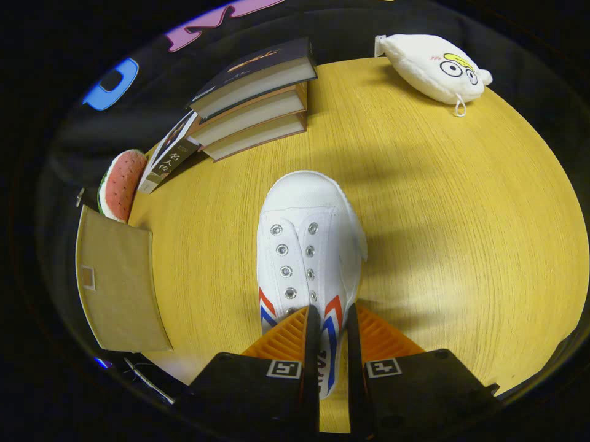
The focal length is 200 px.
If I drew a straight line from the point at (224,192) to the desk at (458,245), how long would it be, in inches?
12 inches

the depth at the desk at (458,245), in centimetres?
13 centimetres

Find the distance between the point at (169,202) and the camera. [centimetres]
36 centimetres

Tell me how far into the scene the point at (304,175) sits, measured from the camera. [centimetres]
17 centimetres

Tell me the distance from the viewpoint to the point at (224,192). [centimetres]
28 centimetres

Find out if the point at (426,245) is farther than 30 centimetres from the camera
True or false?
False

